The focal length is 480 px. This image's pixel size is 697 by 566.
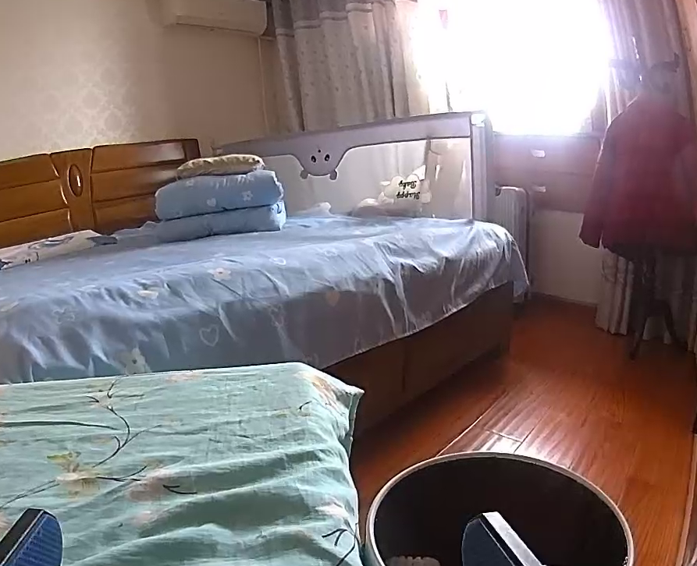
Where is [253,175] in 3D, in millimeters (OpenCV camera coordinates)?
(-377, -451, 1938)

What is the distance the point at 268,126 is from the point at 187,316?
3.094m

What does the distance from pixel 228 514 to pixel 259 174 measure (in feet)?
5.908

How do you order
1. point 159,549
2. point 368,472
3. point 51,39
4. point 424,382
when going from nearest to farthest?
point 159,549 → point 368,472 → point 424,382 → point 51,39

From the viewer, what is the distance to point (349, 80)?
10.022 feet

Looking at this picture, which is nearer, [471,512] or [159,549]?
[159,549]

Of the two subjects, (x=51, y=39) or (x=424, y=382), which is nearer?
(x=424, y=382)

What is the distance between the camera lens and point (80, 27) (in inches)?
94.29

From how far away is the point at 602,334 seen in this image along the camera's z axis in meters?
2.147

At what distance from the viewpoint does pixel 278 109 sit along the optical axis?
3.493 metres

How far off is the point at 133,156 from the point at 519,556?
10.103 ft

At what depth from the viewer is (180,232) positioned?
190.5 centimetres

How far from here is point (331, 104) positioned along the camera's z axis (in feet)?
10.515

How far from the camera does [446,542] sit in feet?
1.216

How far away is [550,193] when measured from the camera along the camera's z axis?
247.2cm

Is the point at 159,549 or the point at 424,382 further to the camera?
the point at 424,382

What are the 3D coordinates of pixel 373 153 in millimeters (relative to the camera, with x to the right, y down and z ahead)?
(135, -625, 2273)

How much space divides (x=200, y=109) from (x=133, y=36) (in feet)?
2.359

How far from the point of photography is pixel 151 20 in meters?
2.758

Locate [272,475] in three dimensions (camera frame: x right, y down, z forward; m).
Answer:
(-0.054, 0.141, 0.329)

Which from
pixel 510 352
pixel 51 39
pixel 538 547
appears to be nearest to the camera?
pixel 538 547

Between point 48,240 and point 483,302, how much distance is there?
6.773 ft

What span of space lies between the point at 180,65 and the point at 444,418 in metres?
2.860
